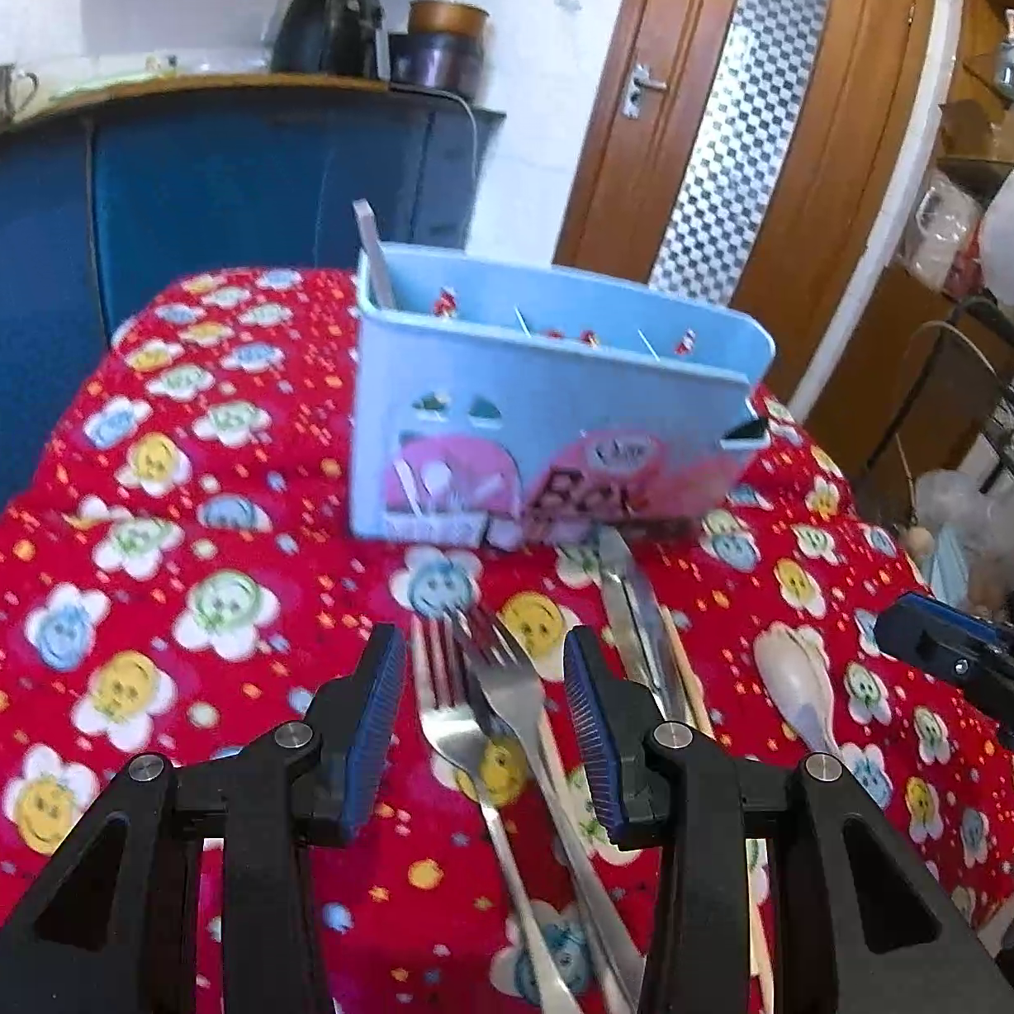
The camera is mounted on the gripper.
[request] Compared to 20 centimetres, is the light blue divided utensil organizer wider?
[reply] No.
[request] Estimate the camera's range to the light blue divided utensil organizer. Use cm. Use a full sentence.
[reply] The estimated depth of the light blue divided utensil organizer from the camera is 18.0 centimetres.
